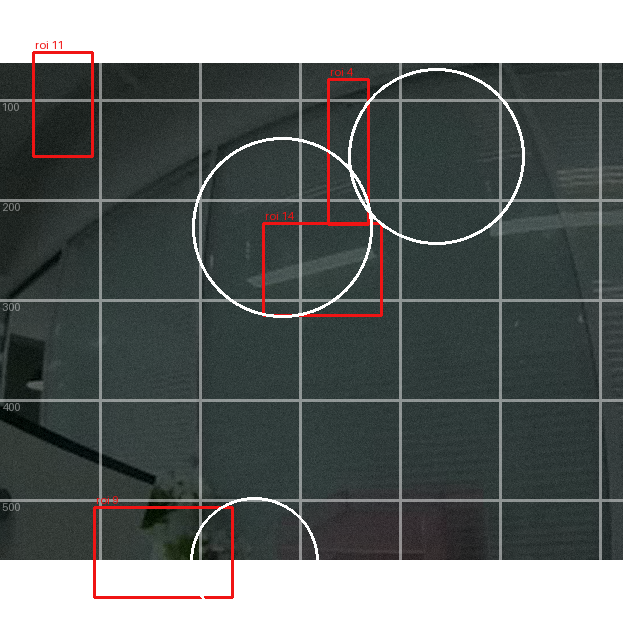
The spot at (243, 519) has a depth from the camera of 852 mm.
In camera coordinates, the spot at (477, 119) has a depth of 978 mm.
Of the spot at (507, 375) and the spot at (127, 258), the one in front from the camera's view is the spot at (507, 375).
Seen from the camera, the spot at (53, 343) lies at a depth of 1729 mm.
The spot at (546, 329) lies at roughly 677 mm from the camera.
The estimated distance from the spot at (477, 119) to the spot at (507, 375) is 810 mm.
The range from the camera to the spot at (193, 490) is 857 mm.
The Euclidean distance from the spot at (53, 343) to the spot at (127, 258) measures 691 mm.
